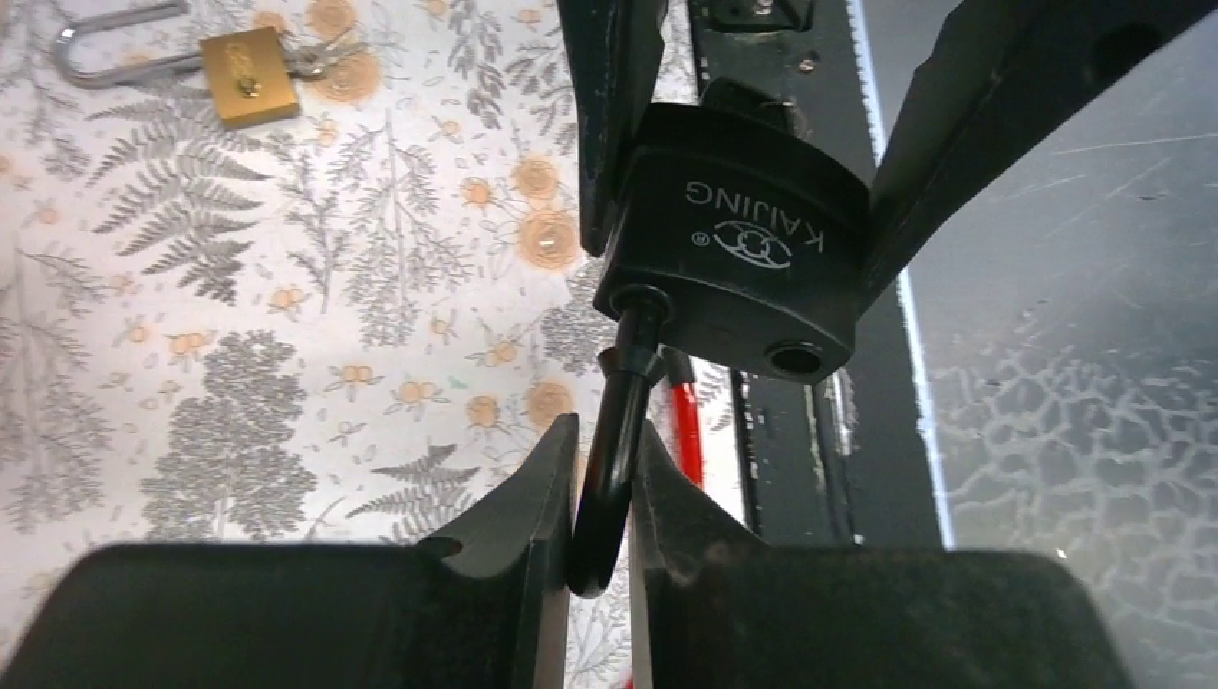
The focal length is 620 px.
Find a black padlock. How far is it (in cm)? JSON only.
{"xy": [737, 221], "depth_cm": 12.3}
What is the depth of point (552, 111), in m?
0.41
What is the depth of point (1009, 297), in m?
0.43
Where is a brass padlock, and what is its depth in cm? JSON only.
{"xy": [256, 99], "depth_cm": 37.1}
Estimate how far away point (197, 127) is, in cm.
37.5
